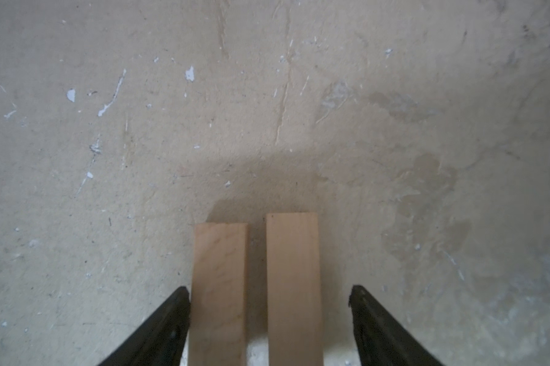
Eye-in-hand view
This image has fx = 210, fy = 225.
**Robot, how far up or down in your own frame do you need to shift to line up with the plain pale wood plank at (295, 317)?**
0.5 cm down in the wrist view.

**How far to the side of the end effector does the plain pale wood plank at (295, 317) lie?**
About 1.3 cm to the right.

